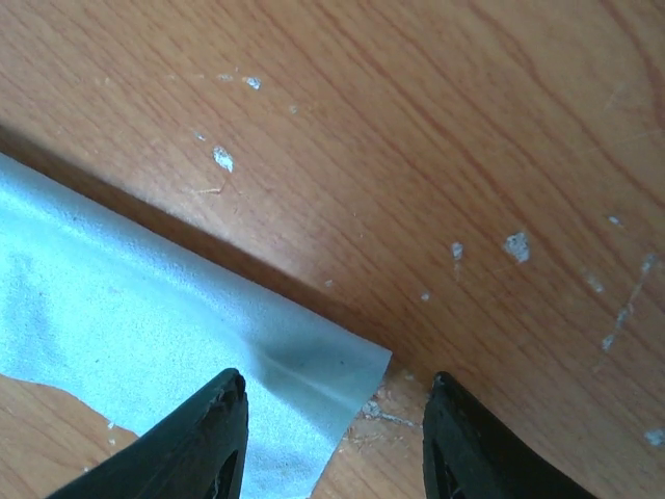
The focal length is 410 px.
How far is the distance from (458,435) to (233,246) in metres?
0.063

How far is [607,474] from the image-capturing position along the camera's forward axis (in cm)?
9.2

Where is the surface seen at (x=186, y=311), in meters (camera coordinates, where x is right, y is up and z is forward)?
(-0.037, -0.016, 0.103)

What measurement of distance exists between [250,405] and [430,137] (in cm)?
8.1

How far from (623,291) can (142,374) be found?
0.394 ft

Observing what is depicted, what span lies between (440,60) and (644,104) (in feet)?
0.125

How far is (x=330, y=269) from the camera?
95 mm

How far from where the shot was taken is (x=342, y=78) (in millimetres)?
84

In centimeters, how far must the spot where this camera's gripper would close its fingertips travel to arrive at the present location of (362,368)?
0.8

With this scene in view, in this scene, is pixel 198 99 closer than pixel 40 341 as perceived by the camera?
Yes

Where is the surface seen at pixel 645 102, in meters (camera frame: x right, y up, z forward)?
(0.058, 0.027, 0.074)

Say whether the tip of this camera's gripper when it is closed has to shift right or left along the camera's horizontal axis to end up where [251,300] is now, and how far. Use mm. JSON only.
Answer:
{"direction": "left", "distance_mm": 20}

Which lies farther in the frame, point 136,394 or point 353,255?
point 136,394

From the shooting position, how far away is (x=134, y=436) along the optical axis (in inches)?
4.73

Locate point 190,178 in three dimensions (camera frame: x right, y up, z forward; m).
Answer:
(-0.034, 0.017, 0.097)

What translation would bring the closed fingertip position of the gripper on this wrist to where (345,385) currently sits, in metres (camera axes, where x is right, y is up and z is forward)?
(0.002, 0.000, 0.000)

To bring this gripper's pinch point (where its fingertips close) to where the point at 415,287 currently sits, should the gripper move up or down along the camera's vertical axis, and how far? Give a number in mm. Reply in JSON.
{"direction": "up", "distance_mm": 24}

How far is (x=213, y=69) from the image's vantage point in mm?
90

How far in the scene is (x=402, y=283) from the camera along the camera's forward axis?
9.2 cm

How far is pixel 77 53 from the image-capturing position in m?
0.096

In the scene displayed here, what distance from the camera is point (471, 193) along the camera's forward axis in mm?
84

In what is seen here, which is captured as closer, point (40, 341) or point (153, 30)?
point (153, 30)

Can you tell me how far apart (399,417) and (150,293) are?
71 millimetres

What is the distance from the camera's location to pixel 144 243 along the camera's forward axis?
9.6 cm

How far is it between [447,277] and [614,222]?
0.034m
